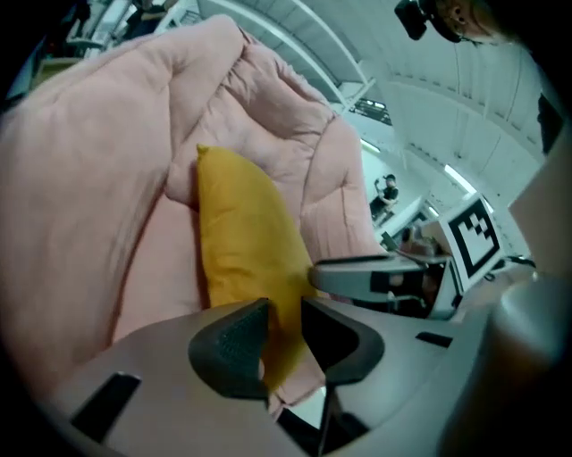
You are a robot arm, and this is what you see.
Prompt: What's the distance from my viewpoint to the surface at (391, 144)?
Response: ~3.261 m

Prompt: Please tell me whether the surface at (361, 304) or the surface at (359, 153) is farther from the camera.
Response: the surface at (359, 153)

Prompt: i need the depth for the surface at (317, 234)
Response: ~0.355 m

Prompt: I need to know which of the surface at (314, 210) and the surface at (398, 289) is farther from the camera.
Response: the surface at (314, 210)

